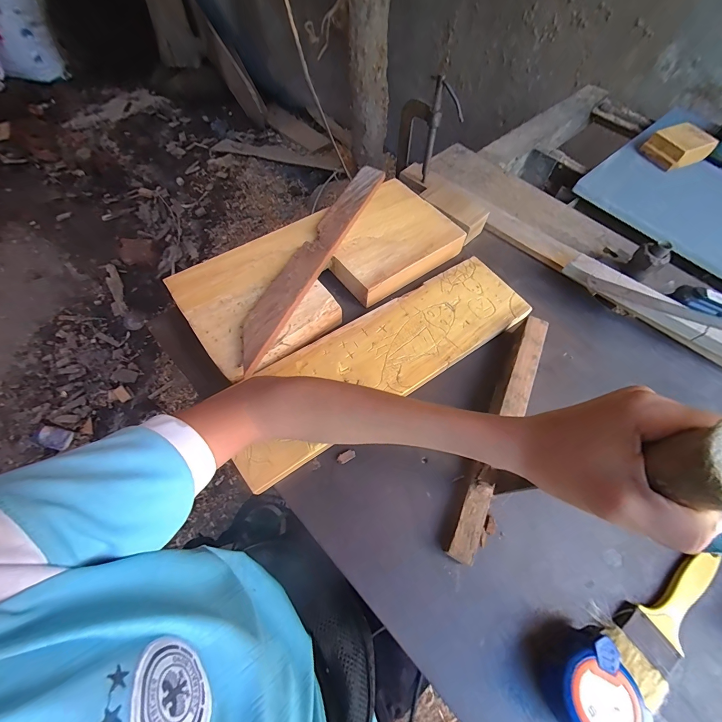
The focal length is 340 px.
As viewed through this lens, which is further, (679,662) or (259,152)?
(259,152)

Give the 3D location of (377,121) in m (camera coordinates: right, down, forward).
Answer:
(0.061, -0.868, 1.222)

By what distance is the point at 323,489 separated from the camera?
0.35 metres

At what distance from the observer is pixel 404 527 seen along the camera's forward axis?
1.090ft

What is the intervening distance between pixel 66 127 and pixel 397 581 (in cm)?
269.1

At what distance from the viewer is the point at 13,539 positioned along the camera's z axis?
157 millimetres

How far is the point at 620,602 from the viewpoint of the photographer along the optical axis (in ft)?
1.01

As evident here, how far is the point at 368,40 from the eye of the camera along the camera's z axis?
39.37 inches

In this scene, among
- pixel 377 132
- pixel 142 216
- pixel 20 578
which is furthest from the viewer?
pixel 142 216

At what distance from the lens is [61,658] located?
0.15 meters

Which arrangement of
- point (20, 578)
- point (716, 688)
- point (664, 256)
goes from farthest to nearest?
point (664, 256) → point (716, 688) → point (20, 578)

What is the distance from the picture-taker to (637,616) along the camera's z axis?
29.6cm

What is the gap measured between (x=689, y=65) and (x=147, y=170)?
2.05m

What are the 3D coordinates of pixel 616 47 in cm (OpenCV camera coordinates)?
(70.6, -86.7, 93.2)

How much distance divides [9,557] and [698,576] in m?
0.52

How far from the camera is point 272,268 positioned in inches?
17.23

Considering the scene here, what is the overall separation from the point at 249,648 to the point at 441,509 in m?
0.20

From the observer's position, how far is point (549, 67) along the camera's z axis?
104.1cm

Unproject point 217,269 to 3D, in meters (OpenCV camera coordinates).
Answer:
(-0.182, -0.116, 0.427)

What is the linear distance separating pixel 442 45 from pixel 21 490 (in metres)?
1.57

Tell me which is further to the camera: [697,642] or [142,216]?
[142,216]

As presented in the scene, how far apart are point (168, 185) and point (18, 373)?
100.6cm
